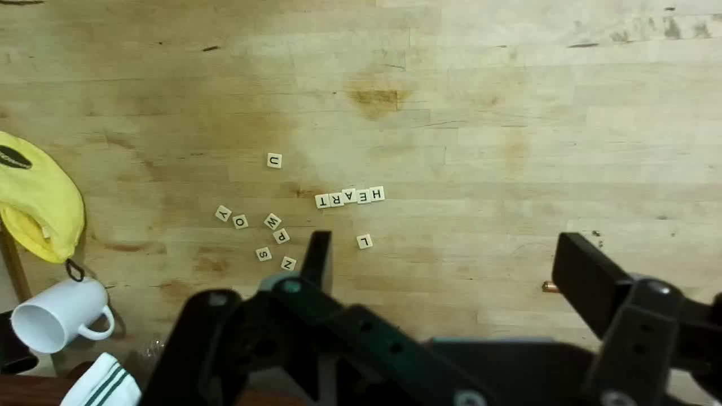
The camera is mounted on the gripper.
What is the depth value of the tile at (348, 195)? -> Roughly 0.558 m.
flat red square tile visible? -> No.
